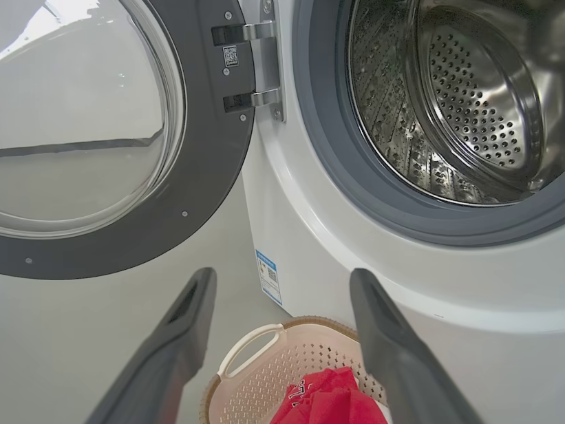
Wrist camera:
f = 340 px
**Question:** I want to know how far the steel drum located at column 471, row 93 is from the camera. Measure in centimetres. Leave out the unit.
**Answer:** 53.5

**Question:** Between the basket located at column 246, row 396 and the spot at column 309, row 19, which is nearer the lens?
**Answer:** spot at column 309, row 19

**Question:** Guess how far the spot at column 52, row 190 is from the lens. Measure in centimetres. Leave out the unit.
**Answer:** 36.1

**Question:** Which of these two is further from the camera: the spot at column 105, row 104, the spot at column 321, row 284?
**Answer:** spot at column 321, row 284

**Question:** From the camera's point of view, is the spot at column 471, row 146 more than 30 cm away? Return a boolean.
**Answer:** True

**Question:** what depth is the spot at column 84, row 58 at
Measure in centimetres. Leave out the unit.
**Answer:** 31.1

